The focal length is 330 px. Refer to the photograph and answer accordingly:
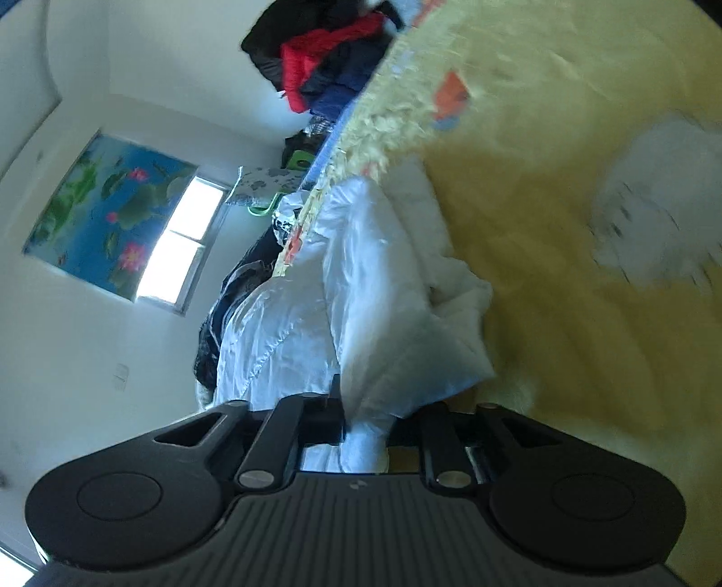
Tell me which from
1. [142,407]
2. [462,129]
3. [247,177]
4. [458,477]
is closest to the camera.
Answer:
[458,477]

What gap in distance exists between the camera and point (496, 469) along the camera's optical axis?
0.06 metres

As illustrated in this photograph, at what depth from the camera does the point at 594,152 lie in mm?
103

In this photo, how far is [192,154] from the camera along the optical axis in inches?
95.59

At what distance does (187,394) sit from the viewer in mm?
2008

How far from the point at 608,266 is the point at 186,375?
2.36m

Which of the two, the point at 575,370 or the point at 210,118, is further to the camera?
the point at 210,118

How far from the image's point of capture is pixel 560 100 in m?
0.12

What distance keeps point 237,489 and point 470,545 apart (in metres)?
0.04

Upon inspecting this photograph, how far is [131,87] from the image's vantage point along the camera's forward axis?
2.10m

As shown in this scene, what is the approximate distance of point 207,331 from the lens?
115.0 centimetres

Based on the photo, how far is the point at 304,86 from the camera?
1404 mm

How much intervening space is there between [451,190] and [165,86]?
3141 millimetres

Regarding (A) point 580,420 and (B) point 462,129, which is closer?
(A) point 580,420

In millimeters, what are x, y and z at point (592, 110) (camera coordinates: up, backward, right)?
(85, -105, 107)

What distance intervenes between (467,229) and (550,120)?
0.252ft

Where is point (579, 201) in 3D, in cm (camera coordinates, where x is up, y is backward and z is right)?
(3.9, -10.7, 8.9)
